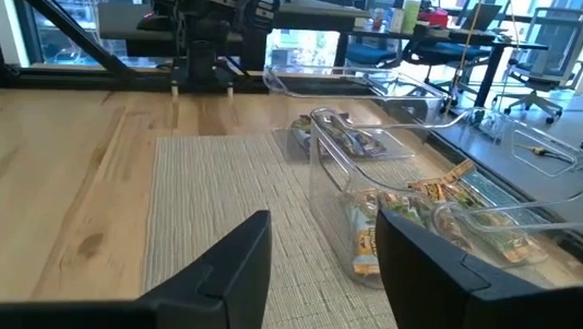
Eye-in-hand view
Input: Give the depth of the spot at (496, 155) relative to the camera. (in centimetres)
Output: 59.0 centimeters
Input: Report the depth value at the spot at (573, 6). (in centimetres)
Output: 360.7 centimeters
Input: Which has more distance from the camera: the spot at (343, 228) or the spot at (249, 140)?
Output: the spot at (249, 140)
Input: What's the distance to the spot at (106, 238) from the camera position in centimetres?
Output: 32.6 centimeters
